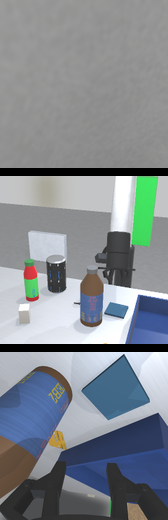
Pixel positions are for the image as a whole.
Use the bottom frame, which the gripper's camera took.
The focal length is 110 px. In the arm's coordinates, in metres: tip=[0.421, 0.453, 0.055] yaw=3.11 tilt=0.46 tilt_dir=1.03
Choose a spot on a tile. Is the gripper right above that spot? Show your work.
Tile: at (116, 390)
Spot straight below the gripper: (104, 399)
Offset right in the picture ≈ 0.013 m
Offset up in the picture ≈ 0.015 m
Picture right, in the arm's axes = (cos(yaw), sin(yaw)) = (cos(3.11), sin(3.11)) = (-1.000, 0.032)
Picture up, in the arm's axes = (-sin(yaw), cos(yaw)) = (-0.032, -1.000)
Move = offset right × picture right + offset up × picture up = 0.013 × (-1.000, 0.032) + 0.015 × (-0.032, -1.000) = (-0.013, -0.015) m
Target = tip + move = (0.421, 0.453) + (-0.013, -0.015) = (0.408, 0.438) m
Length of the move = √((-0.013)² + (-0.015)²) = 0.01985 m
Lined up (within 0.02 m)? 0.01985 < 0.02, so yes
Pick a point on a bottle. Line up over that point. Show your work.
Bottle: at (16, 433)
Spot straight below the gripper: (104, 399)
Offset right in the picture ≈ -0.059 m
Offset up in the picture ≈ 0.020 m, ignoring height (the point only appears below the landing spot because of the viewpoint)
Picture right, in the arm's axes = (cos(yaw), sin(yaw)) = (cos(3.11), sin(3.11)) = (-1.000, 0.032)
Picture up, in the arm's axes = (-sin(yaw), cos(yaw)) = (-0.032, -1.000)
Move = offset right × picture right + offset up × picture up = -0.059 × (-1.000, 0.032) + 0.020 × (-0.032, -1.000) = (0.058, -0.022) m
Target = tip + move = (0.421, 0.453) + (0.058, -0.022) = (0.479, 0.431) m
Length of the move = √(0.058² + (-0.022)²) = 0.062 m
Lined up before the move (within 0.02 m)? 0.062 ≥ 0.02, so no
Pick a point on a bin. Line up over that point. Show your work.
Bin: at (138, 467)
Spot straight below the gripper: (104, 399)
Offset right in the picture ≈ 0.115 m
Offset up in the picture ≈ -0.184 m
Picture right, in the arm's axes = (cos(yaw), sin(yaw)) = (cos(3.11), sin(3.11)) = (-1.000, 0.032)
Picture up, in the arm's axes = (-sin(yaw), cos(yaw)) = (-0.032, -1.000)
Move = offset right × picture right + offset up × picture up = 0.115 × (-1.000, 0.032) + (-0.184) × (-0.032, -1.000) = (-0.109, 0.188) m
Target = tip + move = (0.421, 0.453) + (-0.109, 0.188) = (0.312, 0.641) m
Length of the move = √((-0.109)² + 0.188²) = 0.217 m
Lined up before the move (within 0.02 m)? 0.217 ≥ 0.02, so no
